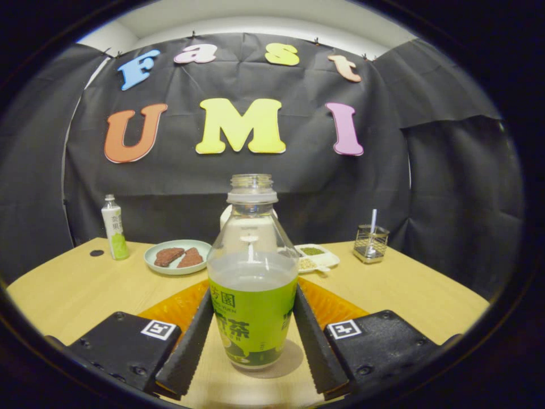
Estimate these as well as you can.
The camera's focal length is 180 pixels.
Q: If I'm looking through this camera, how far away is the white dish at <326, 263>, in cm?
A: Close to 43.3 cm.
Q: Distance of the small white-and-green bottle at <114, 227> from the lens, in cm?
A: I'd say 35.0 cm.
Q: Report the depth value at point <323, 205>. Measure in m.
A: Looks like 0.702 m.
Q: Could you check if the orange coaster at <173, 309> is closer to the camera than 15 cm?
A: Yes.
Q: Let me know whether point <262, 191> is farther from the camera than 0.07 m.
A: Yes.
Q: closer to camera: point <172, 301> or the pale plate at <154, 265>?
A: It looks like point <172, 301> is nearer.
